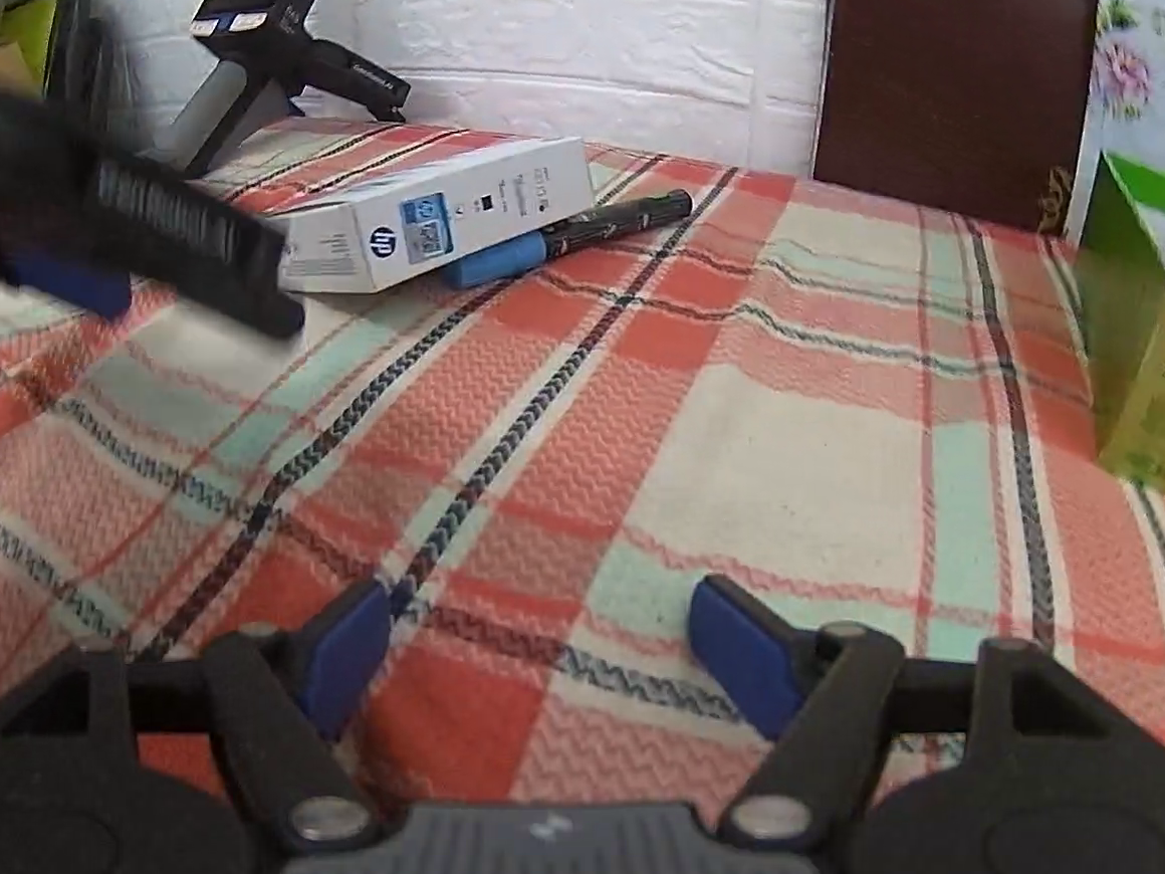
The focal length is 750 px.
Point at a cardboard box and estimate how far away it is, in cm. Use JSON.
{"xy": [371, 235], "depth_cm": 22.7}
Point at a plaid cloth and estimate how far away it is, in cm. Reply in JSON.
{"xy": [829, 398], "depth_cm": 22.0}
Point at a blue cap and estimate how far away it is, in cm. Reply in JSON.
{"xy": [521, 253], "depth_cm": 28.0}
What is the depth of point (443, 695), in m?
0.141
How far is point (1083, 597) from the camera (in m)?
0.150
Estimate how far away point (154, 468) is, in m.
0.194
